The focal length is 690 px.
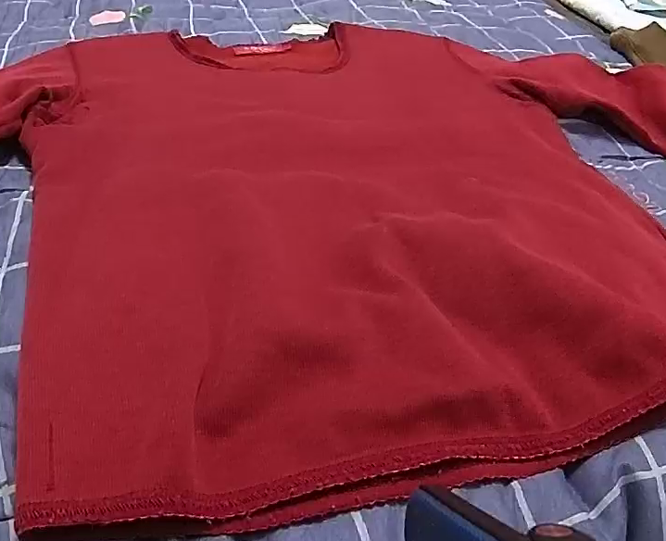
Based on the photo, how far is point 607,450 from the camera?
27.2 cm

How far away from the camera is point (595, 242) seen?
1.255ft

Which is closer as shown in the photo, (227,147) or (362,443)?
(362,443)

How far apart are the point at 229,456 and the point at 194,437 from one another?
0.048 ft

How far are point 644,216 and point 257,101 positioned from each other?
0.985ft

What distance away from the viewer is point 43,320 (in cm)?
27.8

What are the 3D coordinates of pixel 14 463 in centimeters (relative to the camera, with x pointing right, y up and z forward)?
(-11.2, -6.9, 21.8)

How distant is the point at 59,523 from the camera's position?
0.199m

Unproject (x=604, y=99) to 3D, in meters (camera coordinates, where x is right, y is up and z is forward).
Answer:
(0.245, 0.150, 0.563)

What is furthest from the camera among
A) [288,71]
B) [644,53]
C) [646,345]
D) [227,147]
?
[644,53]

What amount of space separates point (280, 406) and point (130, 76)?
379mm

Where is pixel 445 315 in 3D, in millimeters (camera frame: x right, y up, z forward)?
(53, -20, 321)

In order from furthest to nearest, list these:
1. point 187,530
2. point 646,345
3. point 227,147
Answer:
point 227,147
point 646,345
point 187,530

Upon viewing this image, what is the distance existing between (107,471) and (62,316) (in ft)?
0.291

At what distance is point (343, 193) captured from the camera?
0.412 meters

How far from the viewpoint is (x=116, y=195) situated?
379mm

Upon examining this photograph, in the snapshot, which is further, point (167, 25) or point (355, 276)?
point (167, 25)

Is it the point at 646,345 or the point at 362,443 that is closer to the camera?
the point at 362,443

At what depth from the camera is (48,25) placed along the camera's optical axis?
688mm

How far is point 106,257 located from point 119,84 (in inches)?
10.16

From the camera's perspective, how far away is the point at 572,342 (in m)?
0.307

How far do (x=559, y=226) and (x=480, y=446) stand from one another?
0.583 feet

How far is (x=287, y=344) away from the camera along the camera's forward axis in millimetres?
289
